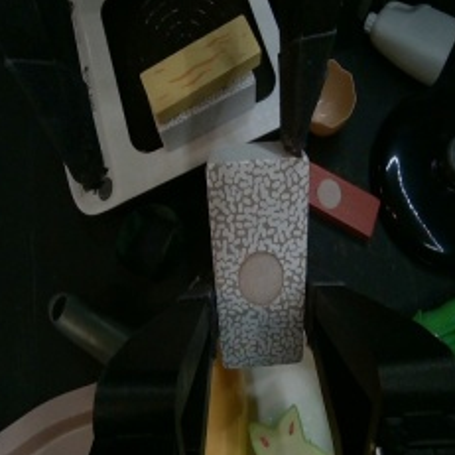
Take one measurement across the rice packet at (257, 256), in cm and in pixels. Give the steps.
Real size: about 3.6 cm
Endpoints: (213, 256), (306, 256)
Size in pixels = 306 - 213 = 93 px
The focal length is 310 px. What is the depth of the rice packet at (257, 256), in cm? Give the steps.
Distance = focal length * real size / size in pixels = 310 * 3.6 / 93 = 12.0 cm
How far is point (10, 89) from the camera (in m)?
0.276
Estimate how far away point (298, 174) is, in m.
0.108
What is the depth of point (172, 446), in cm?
7.0
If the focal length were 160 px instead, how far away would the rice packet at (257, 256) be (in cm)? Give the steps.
Distance = focal length * real size / size in pixels = 160 * 3.6 / 93 = 6.2 cm
